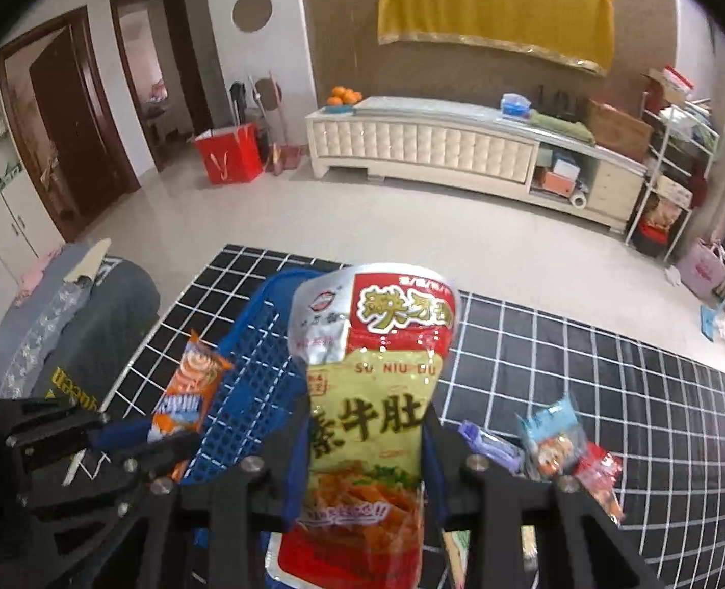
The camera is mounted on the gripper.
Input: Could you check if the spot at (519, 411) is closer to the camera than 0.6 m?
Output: Yes.
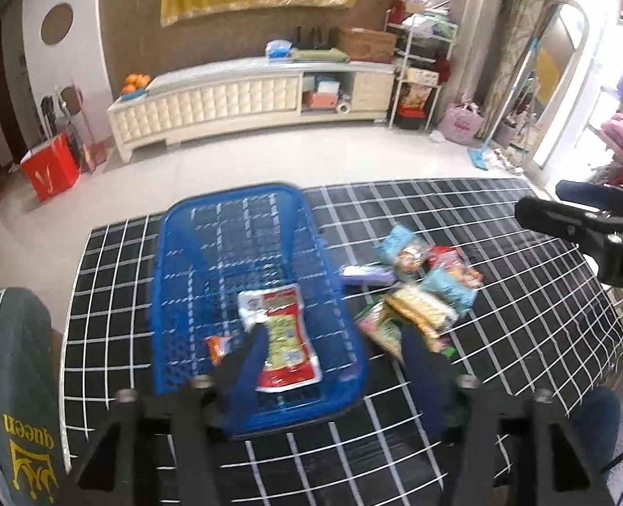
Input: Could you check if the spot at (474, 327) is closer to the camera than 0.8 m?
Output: Yes.
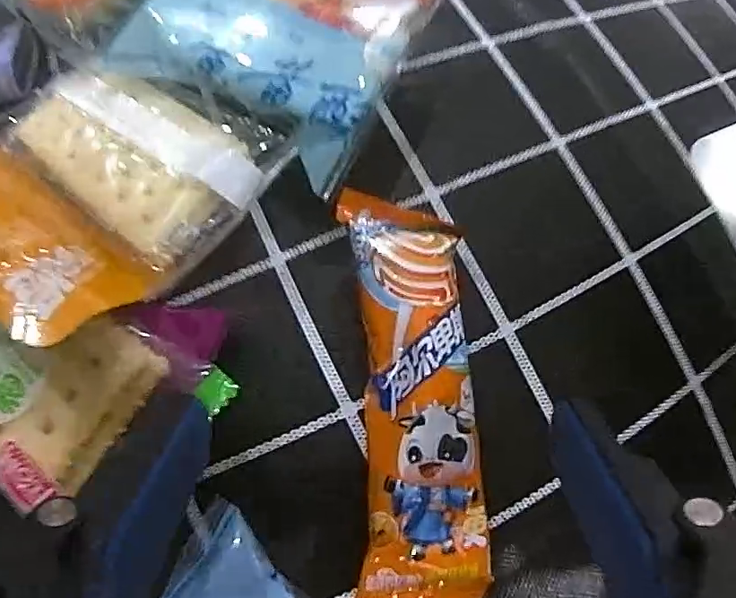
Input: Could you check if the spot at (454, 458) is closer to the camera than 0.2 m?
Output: Yes.
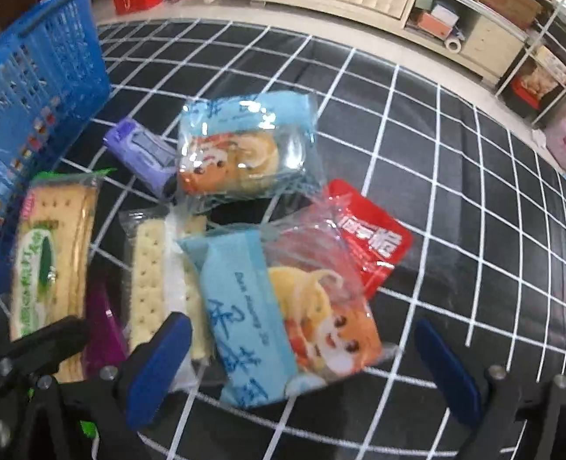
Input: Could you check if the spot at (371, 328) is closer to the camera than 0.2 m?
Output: Yes.
